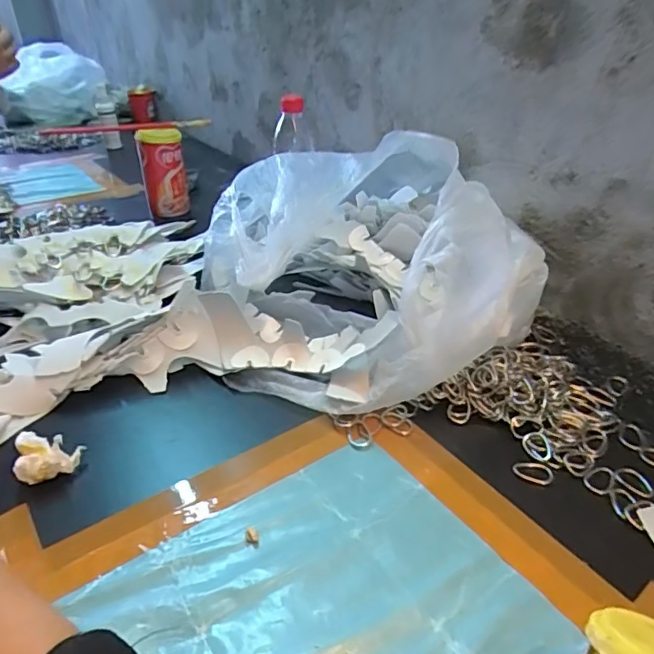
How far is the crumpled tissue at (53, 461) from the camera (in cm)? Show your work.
Edge pixels: (15, 448), (86, 448)
Real size: about 5.3 cm
Apparent size = 86 - 15 = 71 px
Focal length: about 530 px
Distance = focal length * real size / apparent size = 530 * 5.3 / 71 = 39.6 cm
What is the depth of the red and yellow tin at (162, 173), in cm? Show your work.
Edge pixels: (156, 128), (169, 219)
Real size: about 14.2 cm
Apparent size = sqrt((169 - 156)^2 + (219 - 128)^2) = 92 px
Distance = focal length * real size / apparent size = 530 * 14.2 / 92 = 81.8 cm
